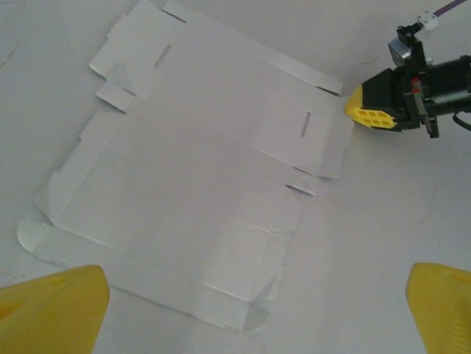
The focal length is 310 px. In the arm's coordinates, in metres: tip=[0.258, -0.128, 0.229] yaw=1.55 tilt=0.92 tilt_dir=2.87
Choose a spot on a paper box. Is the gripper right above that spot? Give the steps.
Paper box: at (196, 173)
Going straight down, the gripper lands at: (184, 299)
Offset right in the image ≈ 0.002 m
Offset up in the image ≈ 0.123 m
Image right, in the arm's axes = (cos(yaw), sin(yaw)) = (cos(1.55), sin(1.55)) = (0.021, 1.000)
Image up, in the arm's axes = (-sin(yaw), cos(yaw)) = (-1.000, 0.021)
Move = offset right · image right + offset up · image up = 0.002 · (0.021, 1.000) + 0.123 · (-1.000, 0.021) = (-0.123, 0.005) m
Goal = tip + move = (0.258, -0.128) + (-0.123, 0.005) = (0.135, -0.123) m
Length of the move = √((-0.123)² + 0.005²) = 0.123 m
Lined up (within 0.02 m)? 0.123 ≥ 0.02, so no
